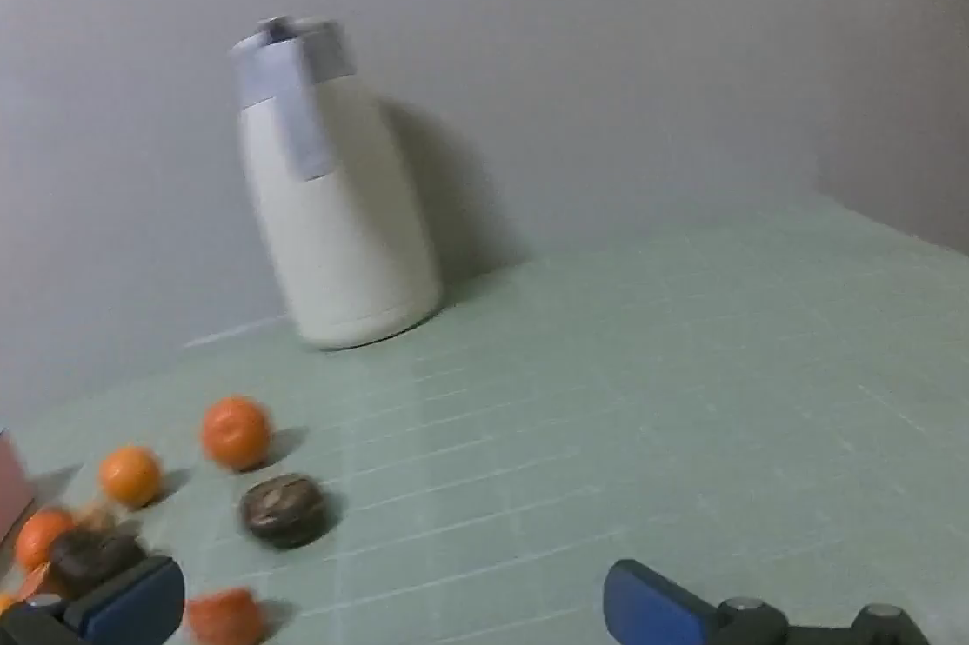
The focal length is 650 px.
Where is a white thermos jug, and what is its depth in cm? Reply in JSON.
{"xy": [327, 179], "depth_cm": 45.4}
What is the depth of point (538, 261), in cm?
60.6
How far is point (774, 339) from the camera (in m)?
0.318
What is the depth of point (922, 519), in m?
0.163
